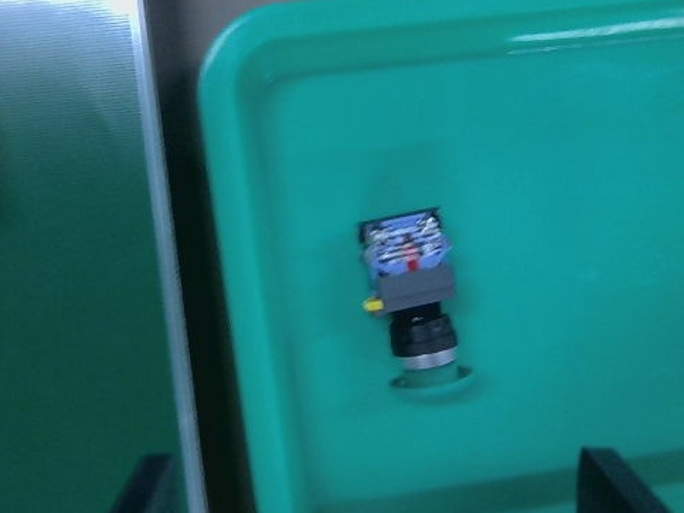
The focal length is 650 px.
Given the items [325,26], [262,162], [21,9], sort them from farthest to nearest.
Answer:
[262,162] > [325,26] > [21,9]

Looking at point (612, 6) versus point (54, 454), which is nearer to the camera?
point (54, 454)

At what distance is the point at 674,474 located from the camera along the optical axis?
1.052ft

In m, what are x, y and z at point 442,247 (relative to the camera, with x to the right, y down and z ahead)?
(0.041, -0.004, 0.271)

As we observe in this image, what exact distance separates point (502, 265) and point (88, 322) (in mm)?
181

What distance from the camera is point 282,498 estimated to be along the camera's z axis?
0.905 ft

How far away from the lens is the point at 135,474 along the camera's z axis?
0.444 feet

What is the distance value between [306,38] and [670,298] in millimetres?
208

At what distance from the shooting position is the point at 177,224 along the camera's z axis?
285mm

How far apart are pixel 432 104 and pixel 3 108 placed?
175mm

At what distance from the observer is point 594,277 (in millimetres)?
309

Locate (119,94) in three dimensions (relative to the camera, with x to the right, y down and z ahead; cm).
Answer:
(-7.4, -5.4, 21.4)

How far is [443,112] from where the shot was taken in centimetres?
29.5

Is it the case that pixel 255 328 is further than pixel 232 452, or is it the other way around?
pixel 232 452

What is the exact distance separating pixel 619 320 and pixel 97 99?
0.811 ft

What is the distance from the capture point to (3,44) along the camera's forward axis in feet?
0.685

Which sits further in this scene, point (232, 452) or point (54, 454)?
point (232, 452)

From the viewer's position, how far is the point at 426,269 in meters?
0.270

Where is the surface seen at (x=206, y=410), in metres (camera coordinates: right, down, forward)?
(-0.061, 0.069, 0.295)

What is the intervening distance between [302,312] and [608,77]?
7.01 inches

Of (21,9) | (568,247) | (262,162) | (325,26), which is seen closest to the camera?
(21,9)

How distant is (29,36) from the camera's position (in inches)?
8.24

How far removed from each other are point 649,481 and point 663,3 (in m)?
0.220
